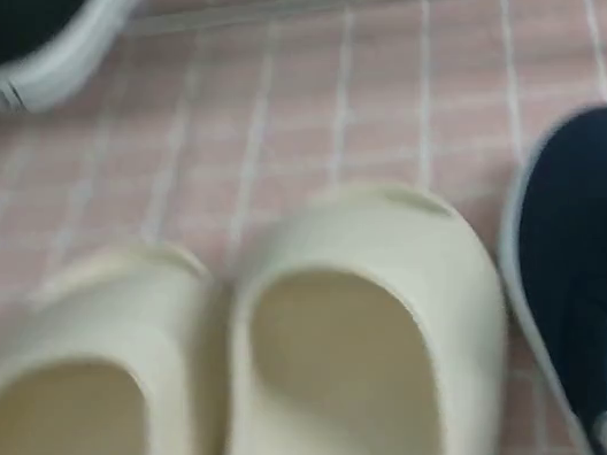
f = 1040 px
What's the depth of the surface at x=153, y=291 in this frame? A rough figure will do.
It's about 43 centimeters away.
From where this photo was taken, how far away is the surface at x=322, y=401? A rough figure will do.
It's about 42 centimeters away.
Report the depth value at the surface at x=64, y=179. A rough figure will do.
Close to 61 centimeters.
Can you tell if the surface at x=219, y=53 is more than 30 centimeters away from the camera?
Yes
